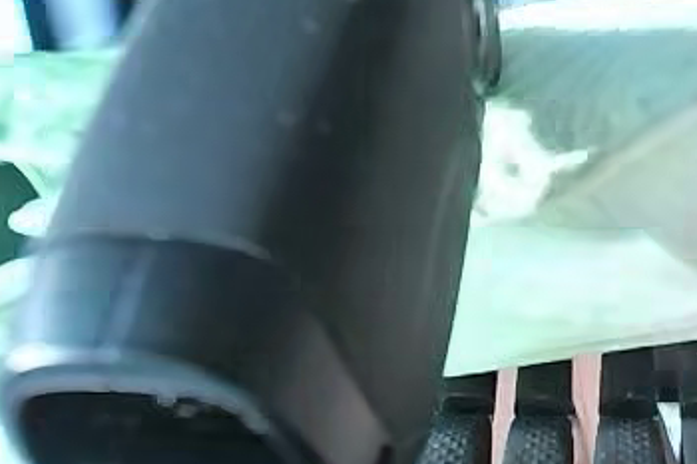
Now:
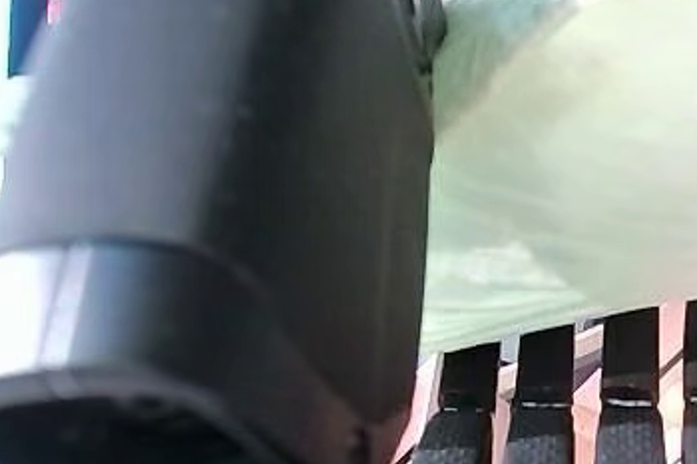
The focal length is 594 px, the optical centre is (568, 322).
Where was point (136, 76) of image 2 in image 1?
moved
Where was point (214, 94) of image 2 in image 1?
moved
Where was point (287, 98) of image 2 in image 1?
on the gripper
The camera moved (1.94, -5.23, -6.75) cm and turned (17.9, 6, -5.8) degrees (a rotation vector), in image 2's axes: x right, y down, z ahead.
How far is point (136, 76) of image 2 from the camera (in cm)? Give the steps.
Match in image 1: it moved, so can't triangulate
Depth ≈ 5.1 cm
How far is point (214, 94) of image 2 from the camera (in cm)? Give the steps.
Match in image 1: it moved, so can't triangulate
Depth ≈ 5.1 cm
